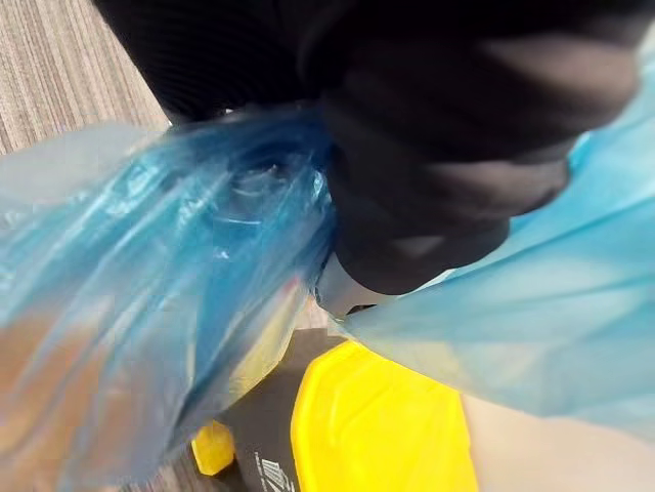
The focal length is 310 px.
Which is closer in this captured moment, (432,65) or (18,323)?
(432,65)

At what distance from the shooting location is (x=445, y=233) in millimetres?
68

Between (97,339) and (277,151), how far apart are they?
0.076 meters

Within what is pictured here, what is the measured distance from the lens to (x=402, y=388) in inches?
16.24

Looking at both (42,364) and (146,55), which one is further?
(42,364)

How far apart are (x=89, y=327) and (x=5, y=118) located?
0.646 meters

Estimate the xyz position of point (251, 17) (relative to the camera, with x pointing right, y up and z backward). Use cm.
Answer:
(-1.3, 3.6, -4.7)

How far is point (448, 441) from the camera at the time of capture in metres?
0.466

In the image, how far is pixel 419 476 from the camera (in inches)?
15.94

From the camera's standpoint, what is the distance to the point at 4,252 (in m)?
0.083

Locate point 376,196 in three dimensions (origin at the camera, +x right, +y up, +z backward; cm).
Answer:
(0.9, 1.3, -6.9)

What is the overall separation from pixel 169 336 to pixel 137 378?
17 millimetres

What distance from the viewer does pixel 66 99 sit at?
1.781 feet

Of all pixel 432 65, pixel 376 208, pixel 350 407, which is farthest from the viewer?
pixel 350 407

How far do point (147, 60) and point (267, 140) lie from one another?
2.8cm

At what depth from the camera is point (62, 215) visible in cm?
7.9

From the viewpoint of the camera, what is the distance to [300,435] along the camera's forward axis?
31.2 centimetres

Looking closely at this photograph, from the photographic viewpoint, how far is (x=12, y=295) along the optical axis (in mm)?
85

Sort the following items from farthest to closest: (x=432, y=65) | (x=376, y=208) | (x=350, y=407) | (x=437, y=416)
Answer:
1. (x=437, y=416)
2. (x=350, y=407)
3. (x=376, y=208)
4. (x=432, y=65)

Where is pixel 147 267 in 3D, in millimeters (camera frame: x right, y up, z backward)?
(-52, -3, -87)

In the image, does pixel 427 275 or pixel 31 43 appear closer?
pixel 427 275

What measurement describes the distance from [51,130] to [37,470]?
620 mm
